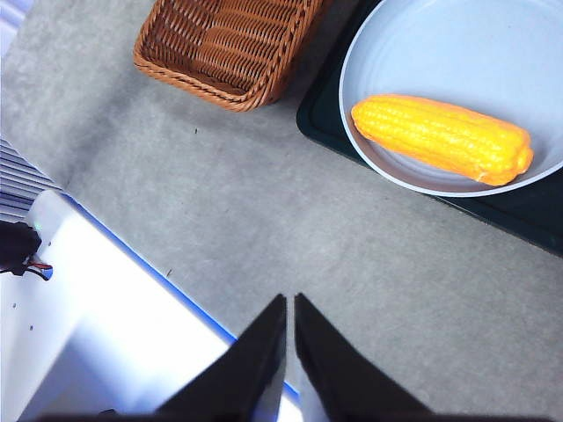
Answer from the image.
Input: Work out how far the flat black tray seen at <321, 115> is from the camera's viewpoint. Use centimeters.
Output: About 37.2 cm.
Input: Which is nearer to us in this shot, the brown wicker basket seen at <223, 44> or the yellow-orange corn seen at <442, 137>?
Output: The yellow-orange corn.
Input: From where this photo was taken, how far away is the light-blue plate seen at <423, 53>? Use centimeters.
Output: About 34.0 cm.
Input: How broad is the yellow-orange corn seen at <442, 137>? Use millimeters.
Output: About 45 mm.
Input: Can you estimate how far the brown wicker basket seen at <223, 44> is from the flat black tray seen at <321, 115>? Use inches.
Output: About 5.9 in.
